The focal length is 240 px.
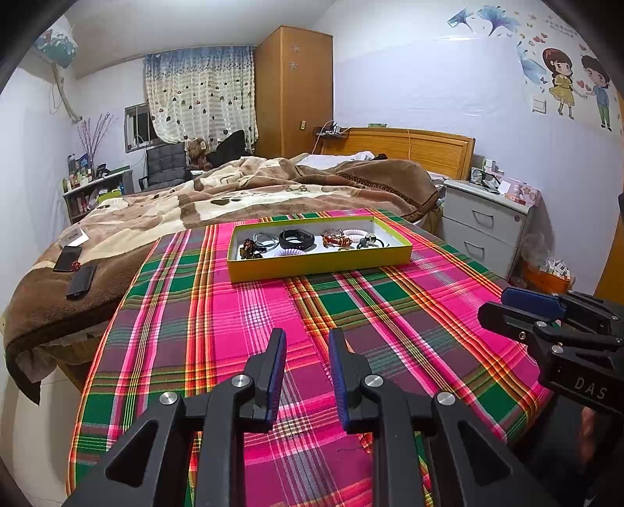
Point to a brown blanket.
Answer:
(234, 195)

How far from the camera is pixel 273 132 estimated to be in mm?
2136

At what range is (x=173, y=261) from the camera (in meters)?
0.373

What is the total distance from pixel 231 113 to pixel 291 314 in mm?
2840

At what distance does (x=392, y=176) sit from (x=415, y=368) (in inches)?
39.95

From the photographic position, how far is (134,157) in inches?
76.71

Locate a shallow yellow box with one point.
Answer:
[320,263]

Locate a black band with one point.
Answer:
(297, 240)

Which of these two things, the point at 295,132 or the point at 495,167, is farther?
the point at 295,132

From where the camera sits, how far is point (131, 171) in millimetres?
1931

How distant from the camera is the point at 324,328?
0.792 feet

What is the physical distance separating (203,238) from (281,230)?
0.172m

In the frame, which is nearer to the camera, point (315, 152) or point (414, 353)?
point (414, 353)

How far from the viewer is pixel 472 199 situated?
2.698ft

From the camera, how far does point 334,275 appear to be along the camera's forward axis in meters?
0.337

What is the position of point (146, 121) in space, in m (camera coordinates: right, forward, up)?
(-1.802, 1.888, 1.510)

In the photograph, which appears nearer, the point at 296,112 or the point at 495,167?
the point at 495,167

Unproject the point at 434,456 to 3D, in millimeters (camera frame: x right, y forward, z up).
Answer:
(37, 44, -58)

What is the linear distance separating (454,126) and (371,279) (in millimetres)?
1434

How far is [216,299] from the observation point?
0.923 ft
